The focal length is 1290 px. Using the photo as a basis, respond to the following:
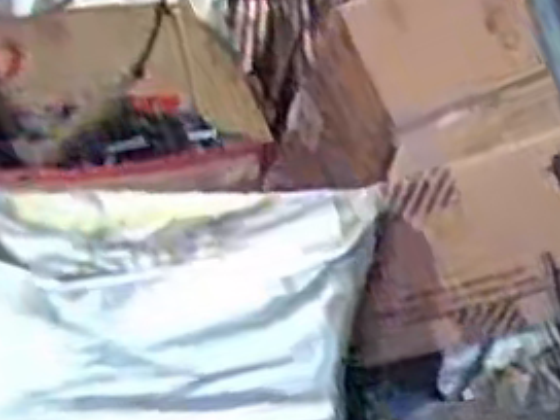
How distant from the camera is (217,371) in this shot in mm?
1214

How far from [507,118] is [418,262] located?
506mm

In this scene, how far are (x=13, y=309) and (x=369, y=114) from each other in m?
0.628

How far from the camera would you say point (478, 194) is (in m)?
1.251

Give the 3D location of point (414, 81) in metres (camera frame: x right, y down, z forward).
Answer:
(0.171, -0.163, 1.641)

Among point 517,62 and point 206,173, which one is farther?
point 517,62

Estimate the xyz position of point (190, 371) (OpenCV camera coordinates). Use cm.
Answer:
(-8.4, 15.1, 120.7)

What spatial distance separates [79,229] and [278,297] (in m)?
0.210

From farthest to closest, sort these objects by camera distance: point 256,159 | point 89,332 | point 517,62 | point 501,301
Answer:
point 517,62, point 256,159, point 501,301, point 89,332

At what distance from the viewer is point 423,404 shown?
1.372 m

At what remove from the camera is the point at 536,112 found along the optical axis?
171.9 centimetres

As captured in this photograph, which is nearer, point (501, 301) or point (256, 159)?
point (501, 301)

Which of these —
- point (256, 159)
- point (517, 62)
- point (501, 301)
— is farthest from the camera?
point (517, 62)

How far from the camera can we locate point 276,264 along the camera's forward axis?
119.1cm

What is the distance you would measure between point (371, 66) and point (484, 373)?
1.467ft

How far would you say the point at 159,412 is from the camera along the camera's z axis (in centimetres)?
124.6

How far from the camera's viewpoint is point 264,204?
4.014 feet

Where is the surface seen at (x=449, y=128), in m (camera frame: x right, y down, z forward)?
(0.222, -0.106, 1.688)

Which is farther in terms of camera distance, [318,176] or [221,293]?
[318,176]

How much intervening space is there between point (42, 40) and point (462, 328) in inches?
23.77

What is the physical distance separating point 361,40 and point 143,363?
577 millimetres

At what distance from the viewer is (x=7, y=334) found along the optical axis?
1185 millimetres

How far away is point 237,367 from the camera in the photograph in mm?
1214
